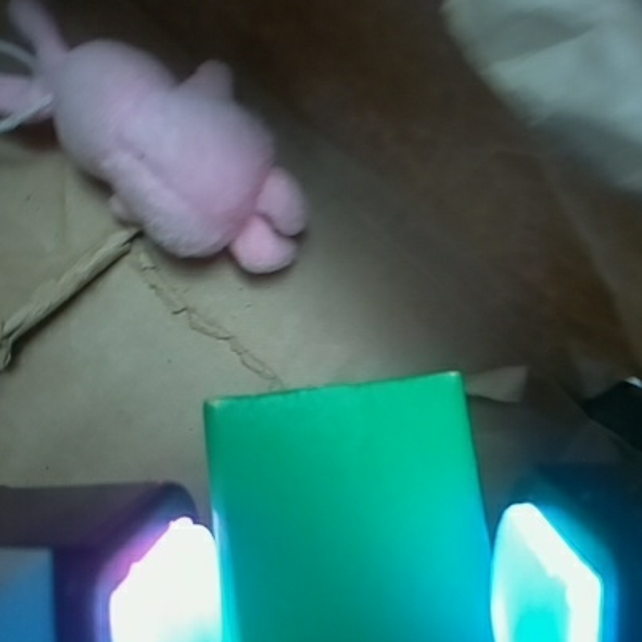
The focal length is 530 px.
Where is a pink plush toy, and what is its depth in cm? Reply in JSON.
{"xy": [188, 166], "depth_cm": 13.9}
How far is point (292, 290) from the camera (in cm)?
18.0
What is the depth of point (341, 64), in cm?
15.6
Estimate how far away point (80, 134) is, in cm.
14.3
